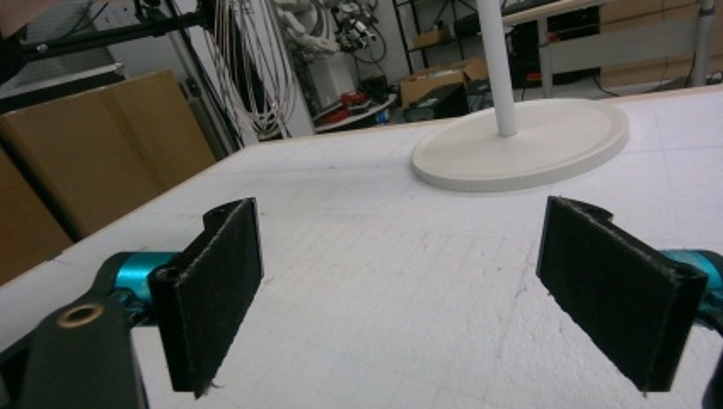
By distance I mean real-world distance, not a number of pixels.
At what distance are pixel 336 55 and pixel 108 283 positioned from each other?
135.56 inches

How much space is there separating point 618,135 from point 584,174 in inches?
2.15

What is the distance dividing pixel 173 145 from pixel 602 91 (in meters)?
2.54

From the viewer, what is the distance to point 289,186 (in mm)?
484

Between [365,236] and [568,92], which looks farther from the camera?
[568,92]

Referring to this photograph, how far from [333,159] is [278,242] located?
206mm

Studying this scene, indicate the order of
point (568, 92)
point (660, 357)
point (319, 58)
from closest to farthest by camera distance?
1. point (660, 357)
2. point (568, 92)
3. point (319, 58)

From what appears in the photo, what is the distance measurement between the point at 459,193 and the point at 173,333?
11.52 inches

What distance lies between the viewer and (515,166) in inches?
12.49

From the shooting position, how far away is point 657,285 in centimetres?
6.3

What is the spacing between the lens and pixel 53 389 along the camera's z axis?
1.77 inches

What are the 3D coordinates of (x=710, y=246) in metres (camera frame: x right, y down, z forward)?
(0.185, 0.022, 0.195)

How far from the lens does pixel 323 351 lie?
21.4 cm

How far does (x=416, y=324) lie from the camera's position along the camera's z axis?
0.689ft

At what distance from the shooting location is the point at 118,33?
46.44 inches

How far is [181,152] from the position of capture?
2013mm

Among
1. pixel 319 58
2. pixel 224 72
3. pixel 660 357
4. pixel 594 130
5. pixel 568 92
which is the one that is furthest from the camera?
pixel 319 58

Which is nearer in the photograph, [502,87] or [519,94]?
[502,87]

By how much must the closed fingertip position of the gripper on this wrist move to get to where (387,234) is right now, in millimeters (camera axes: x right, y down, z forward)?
(13, 18, 192)

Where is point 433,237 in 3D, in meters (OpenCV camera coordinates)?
(0.055, 0.026, 0.281)

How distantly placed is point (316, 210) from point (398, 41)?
3.39 metres

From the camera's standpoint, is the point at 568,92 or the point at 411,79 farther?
the point at 411,79

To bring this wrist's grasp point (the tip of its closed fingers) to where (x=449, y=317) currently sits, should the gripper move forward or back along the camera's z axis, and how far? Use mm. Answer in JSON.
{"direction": "forward", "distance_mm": 95}

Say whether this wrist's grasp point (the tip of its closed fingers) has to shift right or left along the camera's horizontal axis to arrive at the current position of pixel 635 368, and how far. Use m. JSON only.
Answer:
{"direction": "right", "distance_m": 0.042}

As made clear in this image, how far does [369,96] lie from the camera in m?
3.26

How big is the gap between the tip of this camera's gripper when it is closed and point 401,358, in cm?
11.1

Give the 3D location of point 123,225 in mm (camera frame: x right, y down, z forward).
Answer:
(-360, 33, 559)
